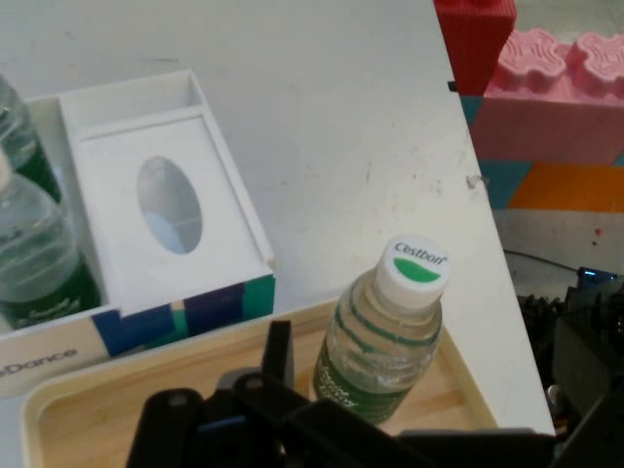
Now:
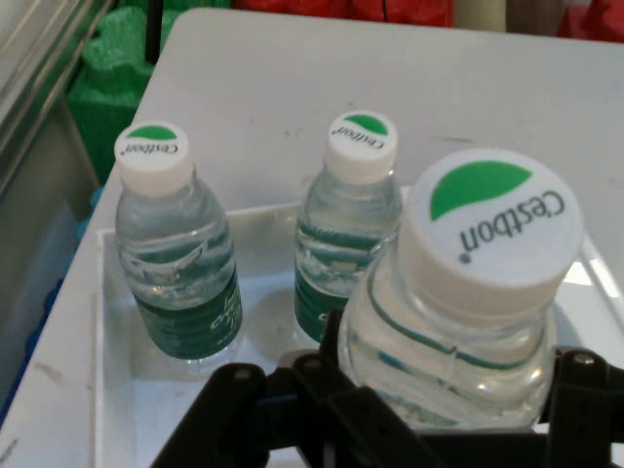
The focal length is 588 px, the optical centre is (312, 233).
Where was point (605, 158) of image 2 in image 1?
[292, 69]
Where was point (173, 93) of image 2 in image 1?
out of view
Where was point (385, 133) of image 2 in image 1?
out of view
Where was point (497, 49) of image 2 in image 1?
out of view
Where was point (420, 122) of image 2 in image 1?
[134, 46]
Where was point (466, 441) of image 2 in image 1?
on the gripper
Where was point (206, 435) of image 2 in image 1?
on the gripper
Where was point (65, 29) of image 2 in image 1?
out of view
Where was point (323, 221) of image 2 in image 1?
out of view
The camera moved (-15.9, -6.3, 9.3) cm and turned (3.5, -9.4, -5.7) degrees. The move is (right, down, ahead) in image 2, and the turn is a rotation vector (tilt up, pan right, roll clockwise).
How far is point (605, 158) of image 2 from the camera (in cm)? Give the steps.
Match in image 1: (292, 69)
Lens distortion: small
Without the rotation = (292, 69) rotated by (-3.5, 9.4, 5.7) degrees = (403, 109)
Disparity in x = 403 - 605 = -202 px
Pixels from centre = 403 - 312 = 91 px
Depth = (focal length * move right - pixels from centre * move ahead) / disparity = (588 * (-15.9) - 91 * 9.3) / (-202) = (-9349.2 - 846.3) / (-202) = -10195.5 / (-202) = 50.5 cm
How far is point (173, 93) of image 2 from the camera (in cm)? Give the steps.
Match in image 1: out of view, so can't triangulate
Depth ~ 56.1 cm
